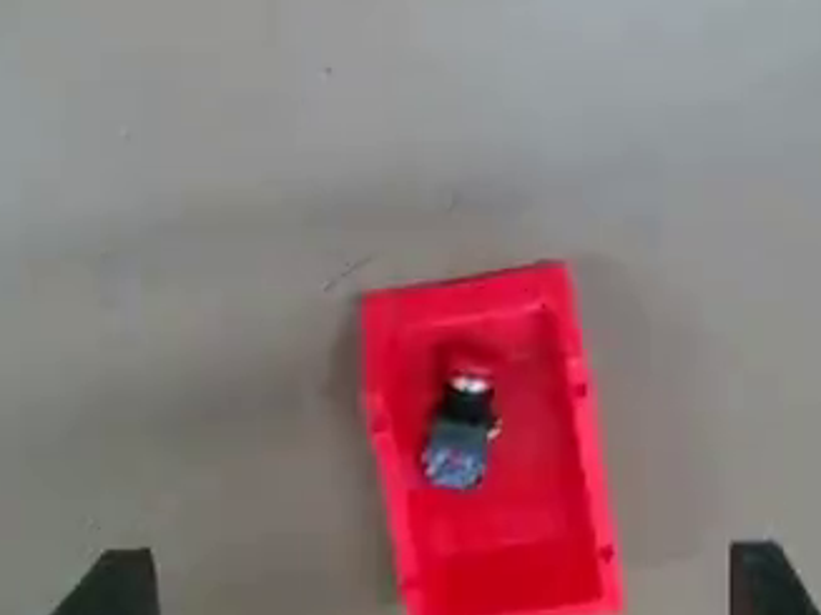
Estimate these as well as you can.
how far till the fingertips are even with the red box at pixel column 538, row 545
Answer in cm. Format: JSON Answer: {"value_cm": 38.7}
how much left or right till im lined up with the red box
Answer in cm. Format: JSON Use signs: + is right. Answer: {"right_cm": 2.6}
